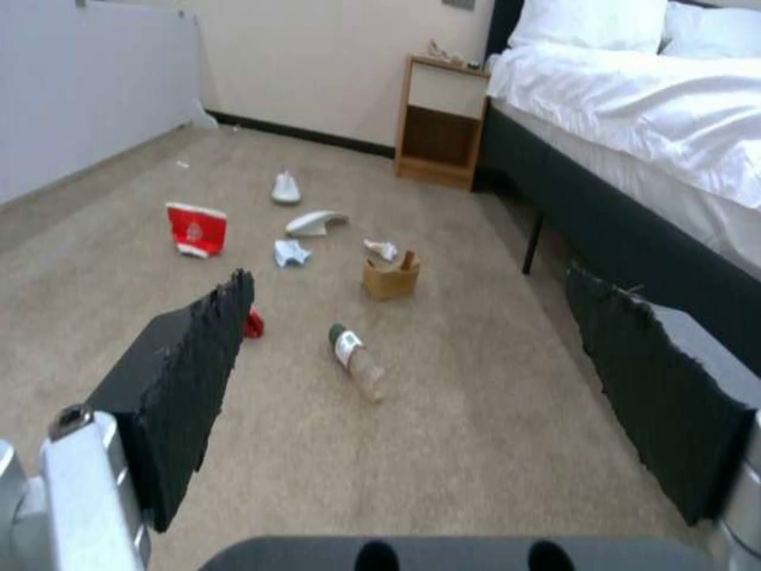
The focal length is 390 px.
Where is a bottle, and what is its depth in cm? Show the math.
Location: (355, 358)
Edges: (333, 326), (380, 391)
Span in the image = √((380 − 333)² + (391 − 326)²) = 80 px
Physical span ≈ 16.0 cm
Depth = focal length × physical span ÷ span in the image = 390 × 16.0 ÷ 80 = 78.0 cm
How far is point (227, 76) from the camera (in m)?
2.148
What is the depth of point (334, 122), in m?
2.236
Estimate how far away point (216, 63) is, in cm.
212.6
